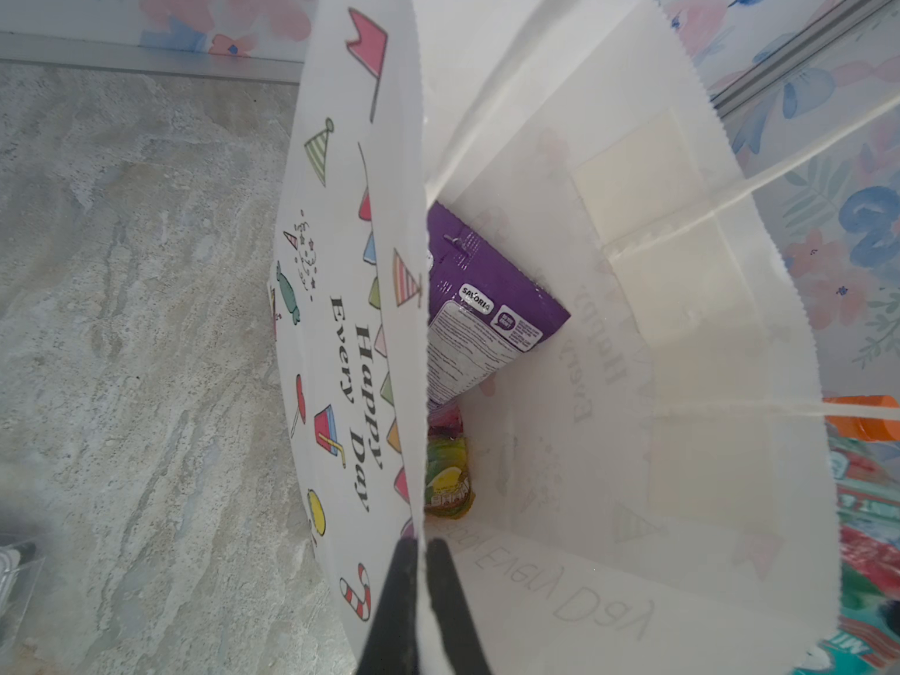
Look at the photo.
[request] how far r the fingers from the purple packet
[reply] About 15.7 cm.
